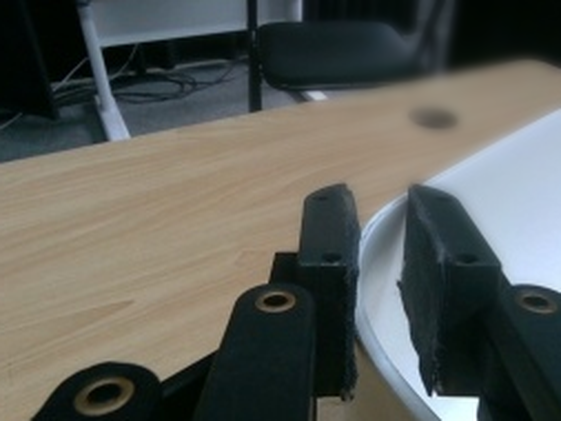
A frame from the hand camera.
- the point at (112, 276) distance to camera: 0.30 m.
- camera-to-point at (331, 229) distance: 0.09 m.
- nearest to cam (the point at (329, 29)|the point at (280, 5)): The point at (329, 29).
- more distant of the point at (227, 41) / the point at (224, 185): The point at (227, 41).
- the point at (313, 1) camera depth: 2.16 m.
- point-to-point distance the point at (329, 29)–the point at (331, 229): 1.26 m.
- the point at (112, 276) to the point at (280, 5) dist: 1.74 m.
